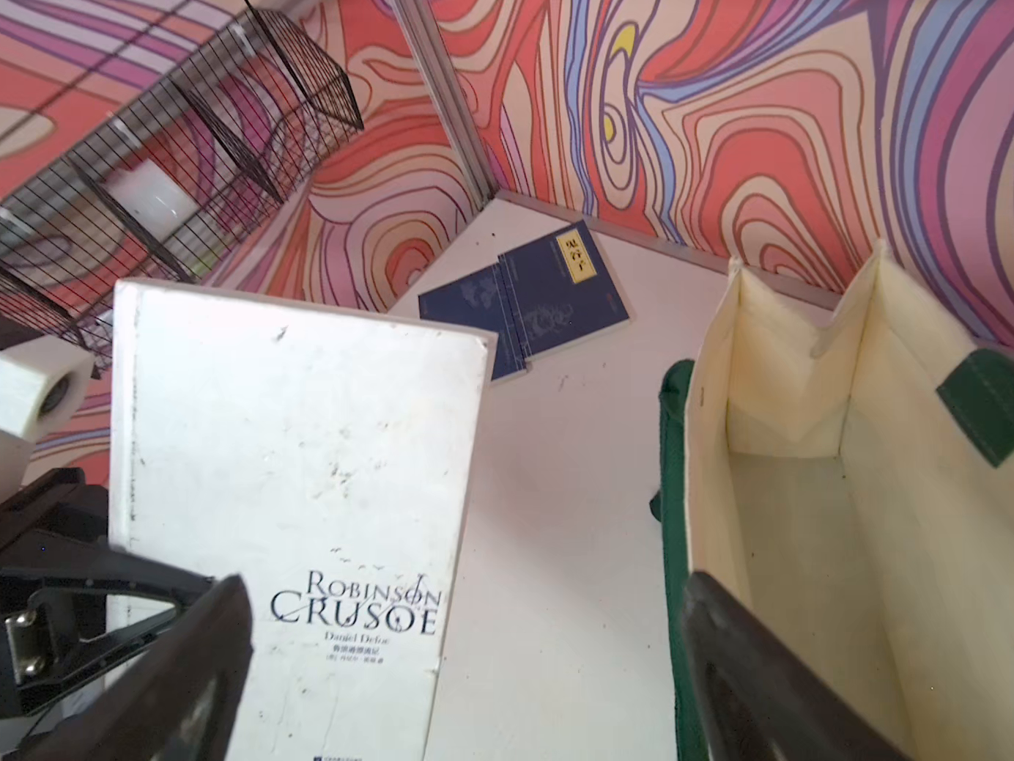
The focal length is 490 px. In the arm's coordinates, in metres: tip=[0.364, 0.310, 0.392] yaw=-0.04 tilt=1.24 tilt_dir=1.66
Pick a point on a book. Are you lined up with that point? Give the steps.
Book: at (293, 491)
Spot straight below the gripper: (649, 760)
Error right in the image: about -0.112 m
Error up in the image: about 0.070 m
Image right, in the arm's axes = (cos(yaw), sin(yaw)) = (cos(-0.04), sin(-0.04)) = (0.999, -0.040)
Image up, in the arm's axes = (-sin(yaw), cos(yaw)) = (0.040, 0.999)
Move = error right * image right + error up * image up = -0.112 * (0.999, -0.040) + 0.070 * (0.040, 0.999) = (-0.109, 0.074) m
Goal = tip + move = (0.364, 0.310) + (-0.109, 0.074) = (0.255, 0.384) m
Distance to move = sqrt((-0.109)^2 + 0.074^2) = 0.132 m
Lined up (within 0.02 m)? 0.132 >= 0.02, so no
